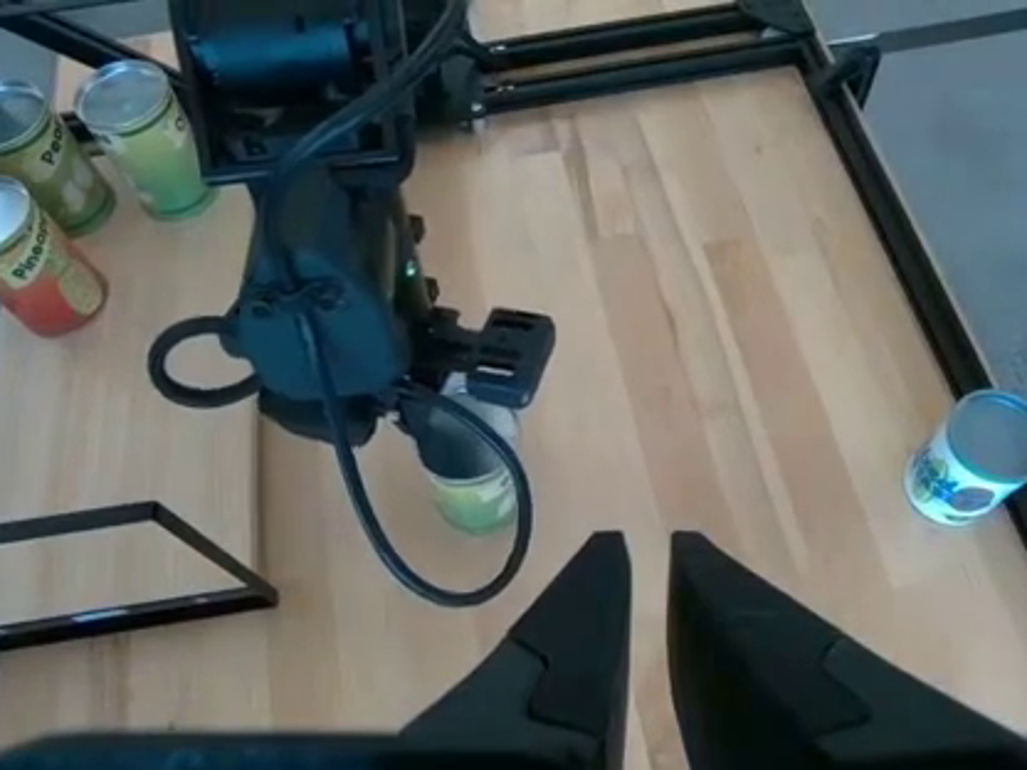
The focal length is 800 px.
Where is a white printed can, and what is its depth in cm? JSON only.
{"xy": [981, 457], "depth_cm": 49.9}
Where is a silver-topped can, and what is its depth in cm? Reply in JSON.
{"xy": [124, 99], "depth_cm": 57.1}
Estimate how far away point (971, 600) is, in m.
0.536
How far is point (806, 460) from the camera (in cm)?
58.5
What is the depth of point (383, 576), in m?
0.558
